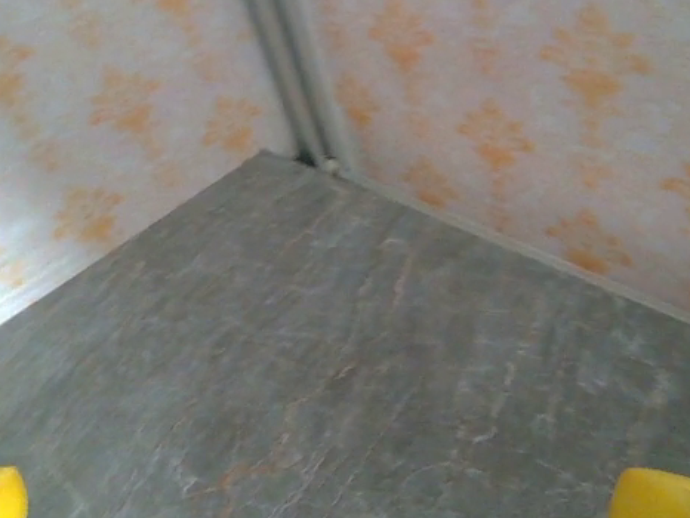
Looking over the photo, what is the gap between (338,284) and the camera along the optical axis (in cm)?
36.8

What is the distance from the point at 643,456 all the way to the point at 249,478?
175 millimetres

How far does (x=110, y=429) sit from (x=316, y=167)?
29.9 centimetres

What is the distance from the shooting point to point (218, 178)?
0.52m

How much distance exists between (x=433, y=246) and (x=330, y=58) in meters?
0.20

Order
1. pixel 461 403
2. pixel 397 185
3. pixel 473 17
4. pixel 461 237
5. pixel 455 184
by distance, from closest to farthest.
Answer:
pixel 461 403
pixel 473 17
pixel 461 237
pixel 455 184
pixel 397 185

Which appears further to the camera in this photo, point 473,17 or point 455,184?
point 455,184

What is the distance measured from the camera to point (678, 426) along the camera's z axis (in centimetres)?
24.4

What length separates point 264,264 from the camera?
405 millimetres

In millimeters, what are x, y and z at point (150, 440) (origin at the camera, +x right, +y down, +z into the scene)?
(-107, 100, 311)

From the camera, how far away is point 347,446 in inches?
10.91

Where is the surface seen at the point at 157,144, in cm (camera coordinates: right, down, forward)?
(-15.4, -9.4, 47.1)

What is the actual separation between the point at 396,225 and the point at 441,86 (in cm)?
9.9

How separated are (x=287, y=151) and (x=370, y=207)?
0.16 m

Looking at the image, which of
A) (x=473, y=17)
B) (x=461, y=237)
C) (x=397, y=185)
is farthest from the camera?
(x=397, y=185)

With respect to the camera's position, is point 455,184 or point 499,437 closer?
point 499,437

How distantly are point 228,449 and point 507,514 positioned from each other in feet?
0.46

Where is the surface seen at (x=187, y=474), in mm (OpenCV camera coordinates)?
(-80, 110, 288)

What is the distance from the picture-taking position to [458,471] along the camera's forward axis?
0.831 ft

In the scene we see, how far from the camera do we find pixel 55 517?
0.29 m

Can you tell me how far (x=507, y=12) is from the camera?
32.1cm

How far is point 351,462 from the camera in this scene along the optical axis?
10.61 inches
